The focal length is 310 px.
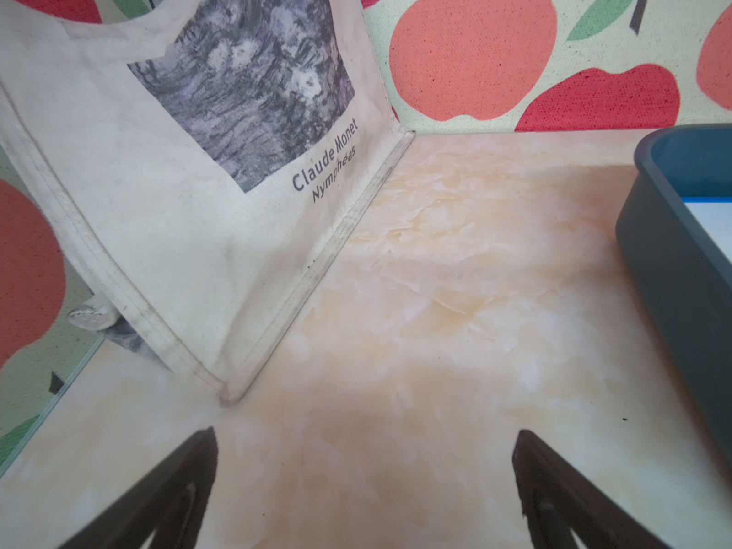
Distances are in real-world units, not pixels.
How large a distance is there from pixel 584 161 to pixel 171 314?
392 mm

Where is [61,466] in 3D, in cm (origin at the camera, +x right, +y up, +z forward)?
(-17.7, -10.4, 18.0)

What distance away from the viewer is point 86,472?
176mm

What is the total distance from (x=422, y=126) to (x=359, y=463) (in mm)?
391

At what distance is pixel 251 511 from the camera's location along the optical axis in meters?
0.157

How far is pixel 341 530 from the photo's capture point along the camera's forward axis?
14.9 cm

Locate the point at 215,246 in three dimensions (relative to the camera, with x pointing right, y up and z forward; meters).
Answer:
(-0.096, 0.017, 0.195)

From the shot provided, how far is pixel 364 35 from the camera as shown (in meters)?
0.312

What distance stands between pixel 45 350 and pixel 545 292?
39.6cm

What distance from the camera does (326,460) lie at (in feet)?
0.552

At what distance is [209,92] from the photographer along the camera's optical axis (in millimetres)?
234

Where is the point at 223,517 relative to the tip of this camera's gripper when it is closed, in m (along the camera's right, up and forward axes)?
(-0.072, -0.066, 0.060)

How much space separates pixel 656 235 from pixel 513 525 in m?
0.170

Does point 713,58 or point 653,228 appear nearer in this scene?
point 653,228

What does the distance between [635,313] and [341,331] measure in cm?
19.7

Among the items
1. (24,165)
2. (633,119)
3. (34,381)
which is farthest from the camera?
(633,119)

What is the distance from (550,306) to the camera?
0.702ft

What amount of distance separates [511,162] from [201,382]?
34.1 centimetres

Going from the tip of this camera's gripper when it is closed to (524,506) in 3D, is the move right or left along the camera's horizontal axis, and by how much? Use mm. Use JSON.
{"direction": "right", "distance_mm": 45}

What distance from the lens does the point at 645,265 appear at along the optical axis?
193 millimetres

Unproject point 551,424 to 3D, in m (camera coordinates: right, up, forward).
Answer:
(0.100, -0.076, 0.168)

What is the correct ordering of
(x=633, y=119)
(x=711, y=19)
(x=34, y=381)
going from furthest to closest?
(x=633, y=119) → (x=711, y=19) → (x=34, y=381)

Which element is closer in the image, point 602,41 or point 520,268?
point 520,268

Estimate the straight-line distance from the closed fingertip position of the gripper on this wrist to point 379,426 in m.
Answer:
0.087

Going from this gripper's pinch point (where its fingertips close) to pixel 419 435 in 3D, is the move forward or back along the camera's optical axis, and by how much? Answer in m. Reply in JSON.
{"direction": "forward", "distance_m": 0.075}

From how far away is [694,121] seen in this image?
0.367 meters
